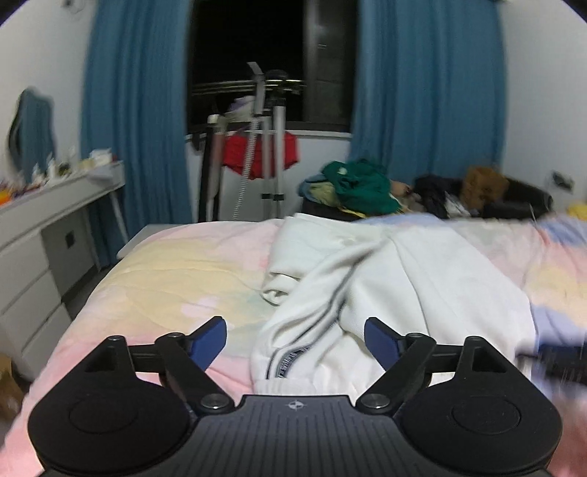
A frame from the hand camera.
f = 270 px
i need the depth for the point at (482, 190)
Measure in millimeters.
Approx. 1510 millimeters
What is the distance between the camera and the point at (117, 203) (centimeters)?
Approx. 154.5 centimeters
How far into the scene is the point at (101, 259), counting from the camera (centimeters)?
Approx. 172.5 centimeters
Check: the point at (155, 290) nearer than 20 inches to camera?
Yep
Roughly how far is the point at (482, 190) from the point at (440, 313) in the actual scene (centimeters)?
Approx. 172.6 centimeters
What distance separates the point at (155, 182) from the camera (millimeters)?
Approx. 1600 millimeters
